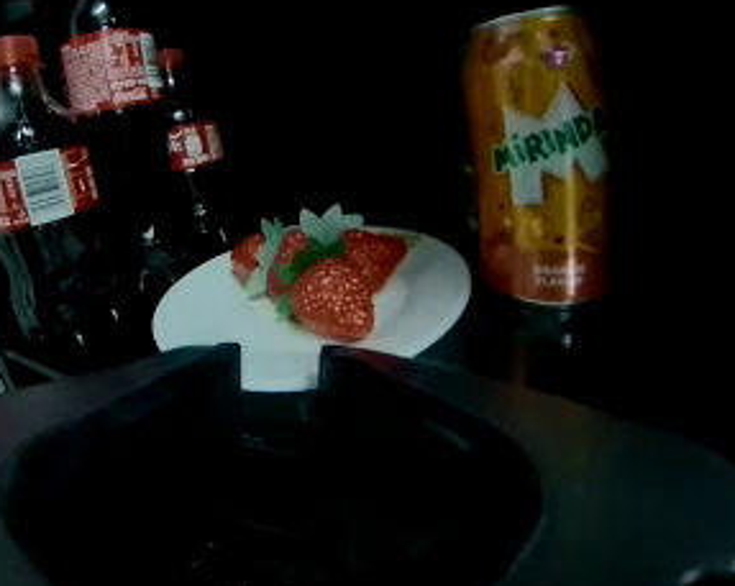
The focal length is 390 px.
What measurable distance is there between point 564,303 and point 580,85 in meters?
0.079

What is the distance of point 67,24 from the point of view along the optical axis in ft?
0.467

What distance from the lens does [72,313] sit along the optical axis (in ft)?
0.527

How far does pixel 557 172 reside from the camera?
12.8 centimetres

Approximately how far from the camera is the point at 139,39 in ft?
0.517

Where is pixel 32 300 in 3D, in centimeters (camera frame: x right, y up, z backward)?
(-15.6, -1.5, -14.6)

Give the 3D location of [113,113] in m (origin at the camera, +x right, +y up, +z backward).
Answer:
(-0.137, 0.092, -0.164)

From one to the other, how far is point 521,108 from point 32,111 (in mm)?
208

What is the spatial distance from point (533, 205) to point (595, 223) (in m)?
0.023

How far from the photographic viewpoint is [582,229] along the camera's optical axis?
136 mm

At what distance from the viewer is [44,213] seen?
0.129m

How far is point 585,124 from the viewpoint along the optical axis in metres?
0.119

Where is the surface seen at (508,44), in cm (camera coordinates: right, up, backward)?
(5.3, 8.1, -11.6)

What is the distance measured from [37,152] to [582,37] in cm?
22.1

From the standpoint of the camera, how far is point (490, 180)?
0.481ft

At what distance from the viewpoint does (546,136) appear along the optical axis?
0.405 feet
